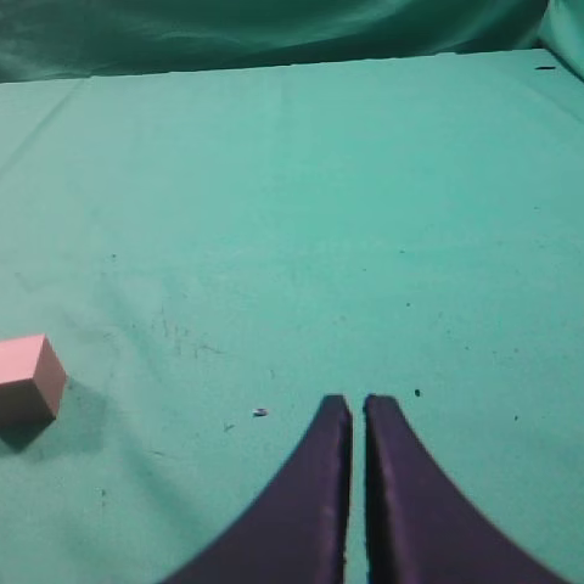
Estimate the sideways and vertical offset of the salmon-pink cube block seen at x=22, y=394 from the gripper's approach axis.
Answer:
Left 13.8cm / down 8.1cm
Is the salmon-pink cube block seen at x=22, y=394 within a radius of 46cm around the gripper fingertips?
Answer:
Yes
